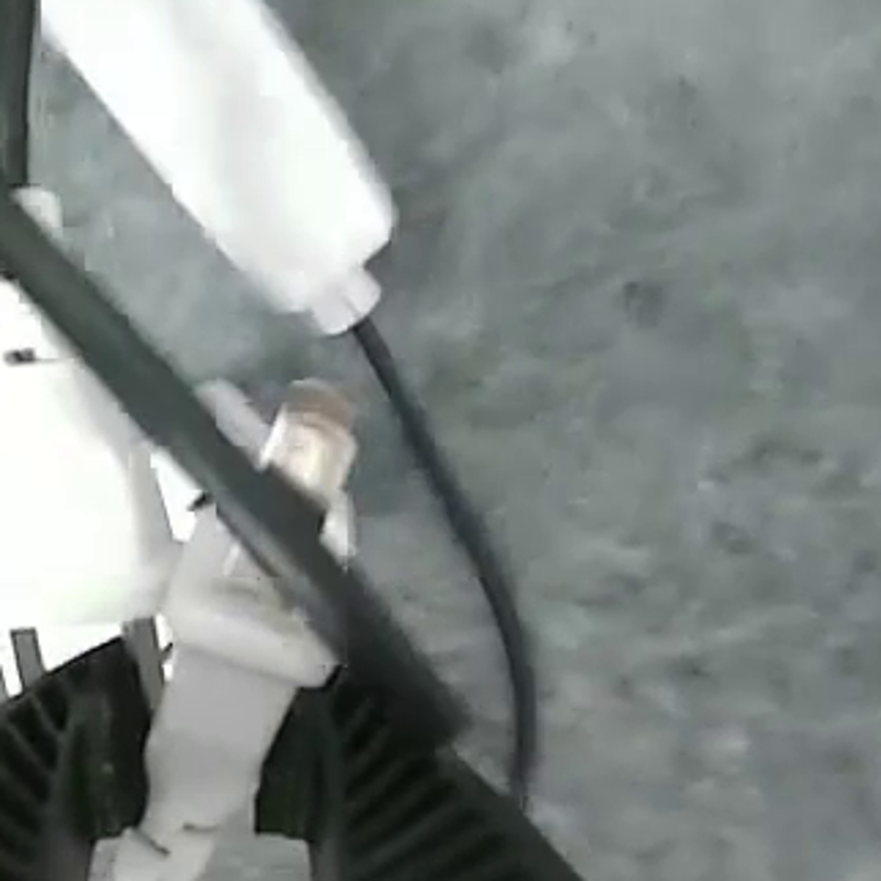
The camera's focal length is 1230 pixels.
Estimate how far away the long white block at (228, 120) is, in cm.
15.2
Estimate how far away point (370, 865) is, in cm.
10.1
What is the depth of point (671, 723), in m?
0.204
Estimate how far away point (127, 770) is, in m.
0.120
